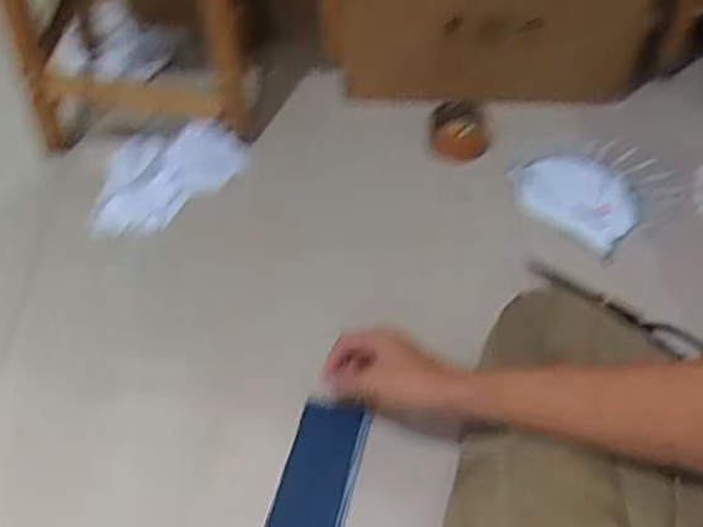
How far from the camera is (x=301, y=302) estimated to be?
1153 millimetres

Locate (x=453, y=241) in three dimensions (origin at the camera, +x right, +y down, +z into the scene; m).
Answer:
(0.158, -0.034, 1.110)

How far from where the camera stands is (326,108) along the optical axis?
1018 mm

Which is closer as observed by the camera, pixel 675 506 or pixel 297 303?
pixel 675 506

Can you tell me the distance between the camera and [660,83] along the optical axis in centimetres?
117.0

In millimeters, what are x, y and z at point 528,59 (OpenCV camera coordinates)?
(279, -324, 1140)

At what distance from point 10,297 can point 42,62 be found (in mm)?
394

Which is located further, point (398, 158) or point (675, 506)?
point (398, 158)

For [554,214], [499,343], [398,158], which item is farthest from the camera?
[398,158]

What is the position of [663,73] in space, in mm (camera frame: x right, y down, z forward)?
(501, -305, 1168)

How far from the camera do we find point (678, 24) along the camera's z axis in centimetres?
109.8

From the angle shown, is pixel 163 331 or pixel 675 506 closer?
pixel 675 506

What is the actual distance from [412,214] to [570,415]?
0.550m

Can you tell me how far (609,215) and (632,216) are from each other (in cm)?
3.1

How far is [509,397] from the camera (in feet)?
1.822

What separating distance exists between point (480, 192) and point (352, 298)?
281 mm

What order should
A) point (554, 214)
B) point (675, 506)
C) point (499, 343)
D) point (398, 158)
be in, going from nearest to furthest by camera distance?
point (675, 506), point (499, 343), point (554, 214), point (398, 158)

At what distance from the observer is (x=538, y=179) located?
0.978m

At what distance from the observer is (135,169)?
0.991 metres

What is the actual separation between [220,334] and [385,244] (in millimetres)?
318

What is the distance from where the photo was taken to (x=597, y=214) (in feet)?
3.047

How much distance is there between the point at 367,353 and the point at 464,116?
50.5 centimetres

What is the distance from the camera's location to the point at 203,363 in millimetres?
1178
